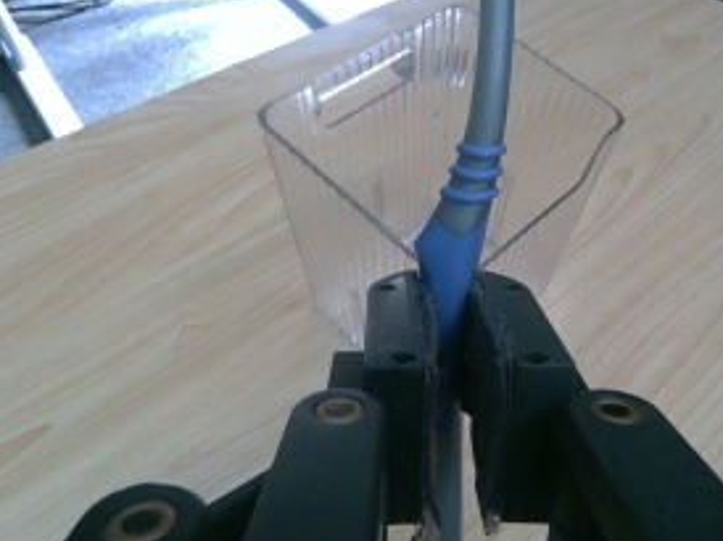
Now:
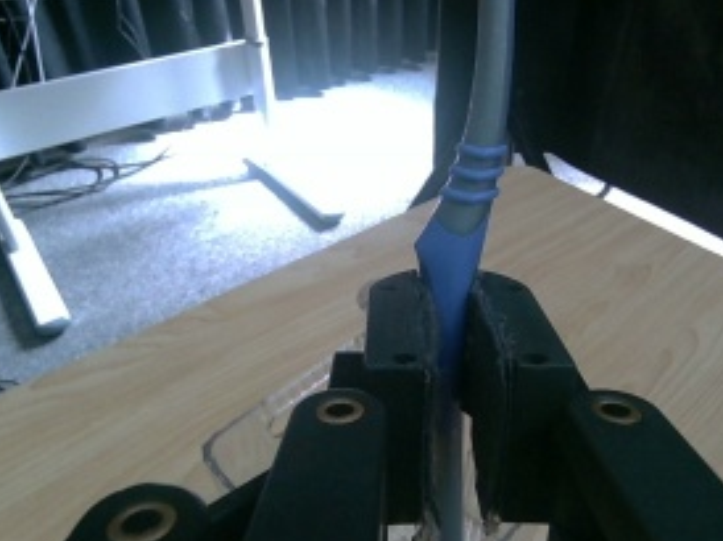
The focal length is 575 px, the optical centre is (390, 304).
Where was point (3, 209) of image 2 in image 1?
[8, 24]
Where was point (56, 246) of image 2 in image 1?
[66, 65]
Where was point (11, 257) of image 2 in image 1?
[21, 75]
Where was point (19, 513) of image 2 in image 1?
[79, 238]
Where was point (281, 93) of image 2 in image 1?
out of view
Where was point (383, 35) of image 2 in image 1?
out of view
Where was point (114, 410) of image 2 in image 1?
[156, 157]
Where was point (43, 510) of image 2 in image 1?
[100, 237]
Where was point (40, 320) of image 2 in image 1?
[60, 139]
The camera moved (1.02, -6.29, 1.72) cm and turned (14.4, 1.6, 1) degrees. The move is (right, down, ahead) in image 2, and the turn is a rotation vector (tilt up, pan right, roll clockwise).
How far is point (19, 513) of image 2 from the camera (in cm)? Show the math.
Match in image 1: (79, 238)
Lens distortion: small
Corrected for the turn = (79, 238) rotated by (-14.4, -1.6, -1) degrees = (57, 389)
Parallax in y = 389 - 513 = -124 px
Pixels from centre = 389 - 304 = 85 px
Depth = (focal length * move down - pixels from centre * move ahead) / parallax = (575 * (-6.29) - 85 * 1.72) / (-124) = (-3616.75 - 146.2) / (-124) = -3762.95 / (-124) = 30.3 cm
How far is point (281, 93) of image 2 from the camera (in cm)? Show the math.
Match in image 1: out of view, so can't triangulate
Estimated depth: about 224.3 cm
